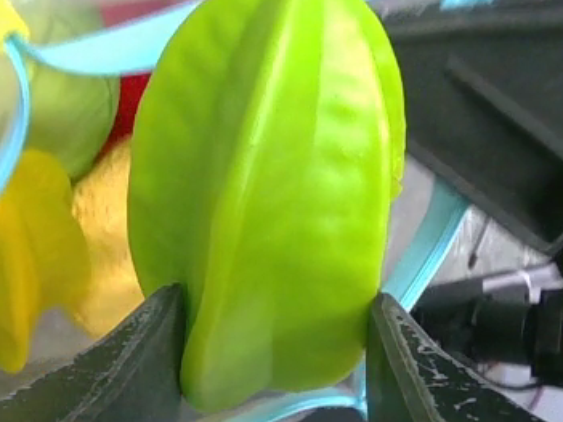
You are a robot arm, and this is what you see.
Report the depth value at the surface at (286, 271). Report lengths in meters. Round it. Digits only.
0.12
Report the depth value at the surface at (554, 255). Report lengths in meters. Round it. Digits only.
0.17
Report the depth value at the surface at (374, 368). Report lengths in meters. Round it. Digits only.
0.10
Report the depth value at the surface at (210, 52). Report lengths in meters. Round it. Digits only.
0.12
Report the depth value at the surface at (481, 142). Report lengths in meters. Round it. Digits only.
0.17
